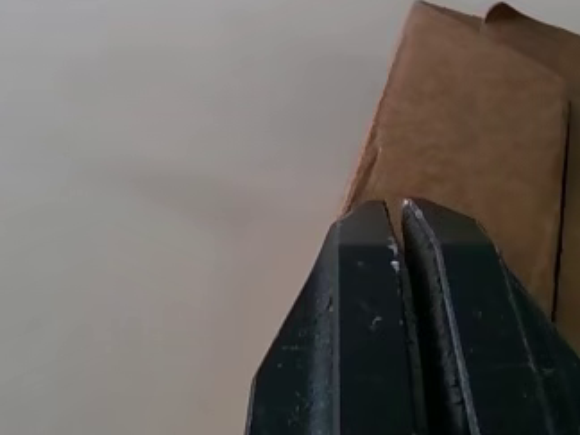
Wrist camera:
Q1. Is the point at (575, 144) nearer to the camera than the point at (543, 351), or the other way round? Use a full sentence.
A1. Weighing the point at (543, 351) against the point at (575, 144) for camera distance, the nearer is the point at (543, 351).

Q2. Would the point at (468, 126) be more than 52mm from the camera in this shot?
A2. yes

Q3. how far is the point at (543, 351) from the point at (482, 163) in real life
(in millimeters) Use a full sentence.
A3. The distance of the point at (482, 163) from the point at (543, 351) is about 56mm.

Q4. Is the point at (564, 167) in front of the point at (537, 373), as seen from the camera?
A4. no

